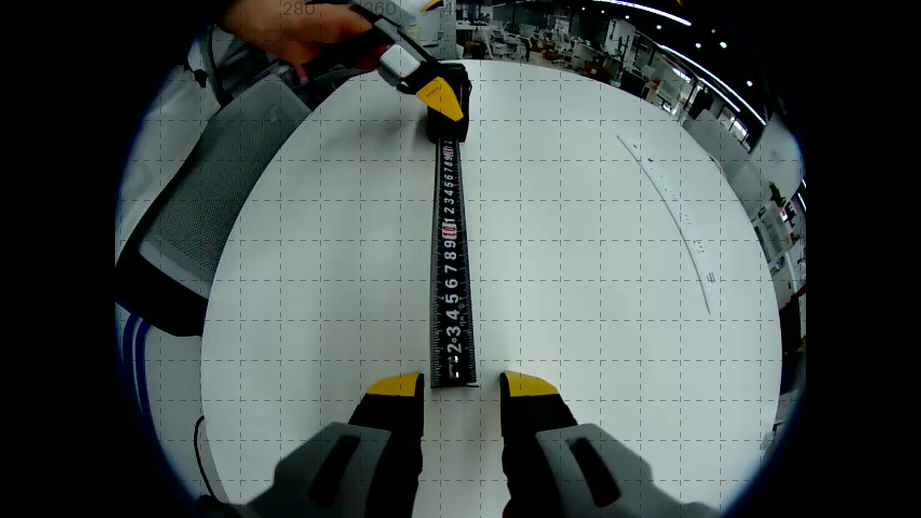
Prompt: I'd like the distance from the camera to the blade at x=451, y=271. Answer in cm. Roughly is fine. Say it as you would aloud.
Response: fifteen centimetres

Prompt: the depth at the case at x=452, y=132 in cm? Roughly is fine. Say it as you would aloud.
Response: twenty-one centimetres

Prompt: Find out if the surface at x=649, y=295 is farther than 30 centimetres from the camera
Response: no

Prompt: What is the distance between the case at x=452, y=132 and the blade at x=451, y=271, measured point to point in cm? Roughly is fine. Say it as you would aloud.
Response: sixteen centimetres

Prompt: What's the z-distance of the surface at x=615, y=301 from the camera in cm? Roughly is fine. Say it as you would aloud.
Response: fifteen centimetres

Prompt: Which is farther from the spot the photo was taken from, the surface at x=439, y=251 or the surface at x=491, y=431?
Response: the surface at x=439, y=251

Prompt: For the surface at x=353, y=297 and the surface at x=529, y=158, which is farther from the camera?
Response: the surface at x=529, y=158

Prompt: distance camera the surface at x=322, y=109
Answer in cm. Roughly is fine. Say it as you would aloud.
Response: thirty-three centimetres

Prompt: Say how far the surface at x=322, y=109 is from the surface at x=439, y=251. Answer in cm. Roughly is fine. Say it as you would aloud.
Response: forty-six centimetres

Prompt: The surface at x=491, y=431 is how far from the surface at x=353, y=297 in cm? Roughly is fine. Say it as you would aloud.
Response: thirteen centimetres

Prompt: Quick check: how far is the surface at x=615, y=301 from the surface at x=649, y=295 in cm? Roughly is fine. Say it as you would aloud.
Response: four centimetres

